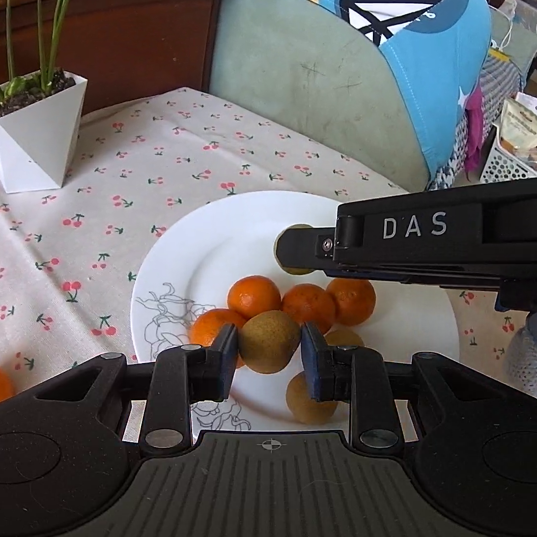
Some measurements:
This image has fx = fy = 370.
Prompt: Distance of the leafy plant at 28,132 relative to the wooden cabinet at 124,31?
Response: 17.6 cm.

Prompt: Determine whether the brown kiwi at 270,341 is narrower than 1.1 cm. Reply YES or NO.
Response: NO.

Prompt: Of the brown kiwi at 270,341 and the leafy plant at 28,132, which is a longer way from the camera?
Response: The leafy plant.

Prompt: Say which is nearer to the lens: the blue cloth at 432,71 or the white plate at 217,238.
Response: The white plate.

